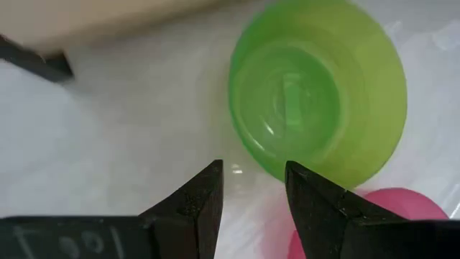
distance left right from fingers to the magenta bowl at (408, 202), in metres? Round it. right: 0.14
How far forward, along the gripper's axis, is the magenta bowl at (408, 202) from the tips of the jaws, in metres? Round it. 0.07
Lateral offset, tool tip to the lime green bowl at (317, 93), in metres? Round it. right: 0.06
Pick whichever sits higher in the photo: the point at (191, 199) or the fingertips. the fingertips
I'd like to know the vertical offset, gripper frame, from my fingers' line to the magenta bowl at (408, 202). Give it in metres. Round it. down: 0.07
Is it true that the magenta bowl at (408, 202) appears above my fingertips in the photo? no
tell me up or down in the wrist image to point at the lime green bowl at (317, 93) up
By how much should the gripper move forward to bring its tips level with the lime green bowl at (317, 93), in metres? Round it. 0.09
